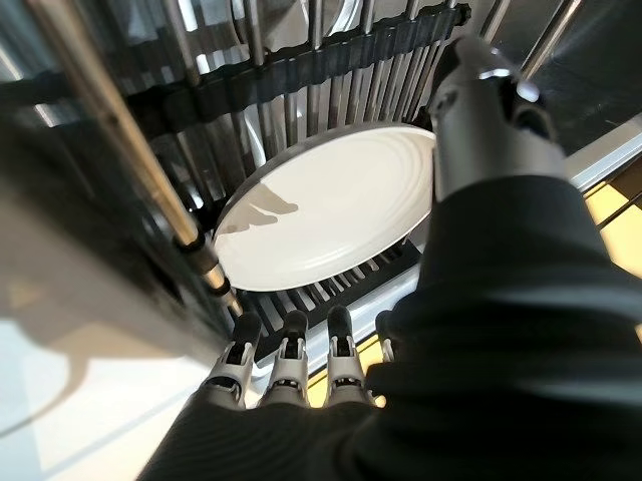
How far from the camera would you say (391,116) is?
233 mm

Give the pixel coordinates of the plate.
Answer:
[331, 205]
